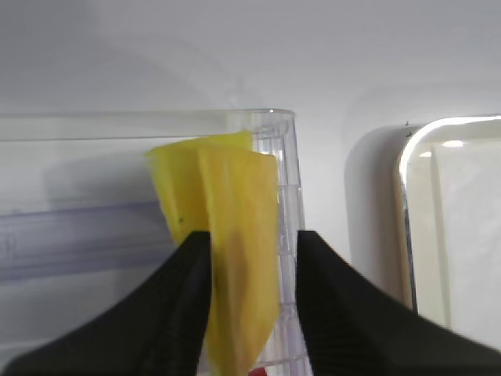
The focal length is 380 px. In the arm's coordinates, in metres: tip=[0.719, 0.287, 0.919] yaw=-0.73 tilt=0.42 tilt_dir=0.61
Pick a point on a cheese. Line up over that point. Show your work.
Cheese: at (228, 236)
Where the gripper would land: (250, 251)
Offset right in the picture ≈ -0.008 m
Offset up in the picture ≈ 0.006 m
Picture right, in the arm's axes = (cos(yaw), sin(yaw)) = (cos(-0.73), sin(-0.73)) = (0.745, -0.667)
Picture up, in the arm's axes = (-sin(yaw), cos(yaw)) = (0.667, 0.745)
Move = offset right × picture right + offset up × picture up = -0.008 × (0.745, -0.667) + 0.006 × (0.667, 0.745) = (-0.002, 0.010) m
Goal = tip + move = (0.719, 0.287) + (-0.002, 0.010) = (0.717, 0.297) m
Length of the move = √((-0.002)² + 0.010²) = 0.010 m
Lined up before moving (within 0.02 m)? 0.010 < 0.02, so yes
